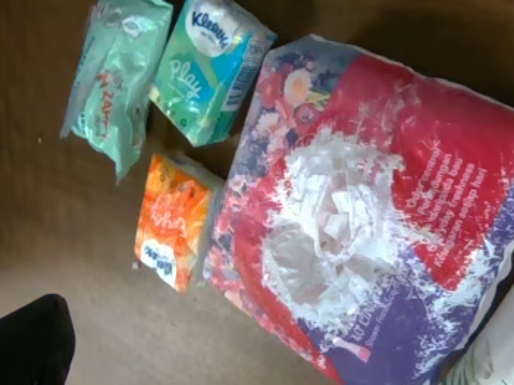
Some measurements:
Verify: TCP axis passes within 1 inch of the teal pouch seen at (221, 40). Write 1 for yes and 0 for no.
0

Verify: TCP axis passes within 1.7 inches of the orange packet seen at (182, 187). Write 1 for yes and 0 for no.
0

Verify: TCP axis passes within 2 inches of the pale green packet seen at (129, 16). Write 1 for yes and 0 for no.
0

If the end effector travels 4.5 inches straight along where it's pointed, does it stop short of the orange packet seen at (182, 187)? Write 1 for yes and 0 for no.
1

If we only count the gripper's forward direction, how far is the teal pouch seen at (221, 40) from the fingertips (inches)? Use a full sentence.
The teal pouch seen at (221, 40) lies ahead of the gripper tips, along the gripper axis, by 7.3 inches.

